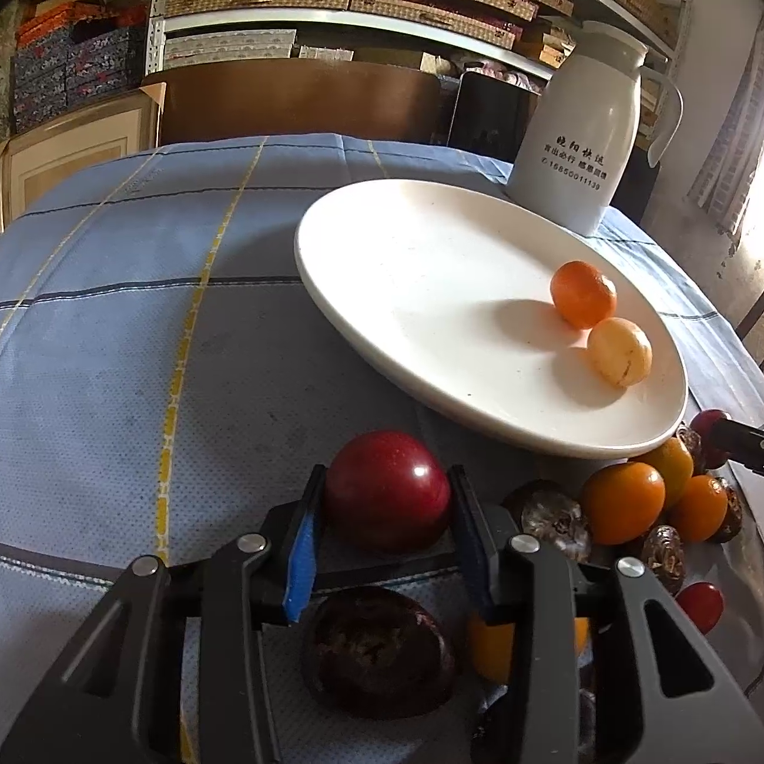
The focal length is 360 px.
- From the camera's view, is it untrue that the red fruit at pixel x=385, y=511 is not to the left of the jug?
1) yes
2) no
- 1) yes
- To move the jug farther from the middle of the picture, which way would it have to go, left or right?
1) right
2) left
- 1) right
- If a robot correctly reported which side of the red fruit at pixel x=385, y=511 the pale fruit at pixel x=619, y=352 is on, what did it report, right or left?
1) left
2) right
- 2) right
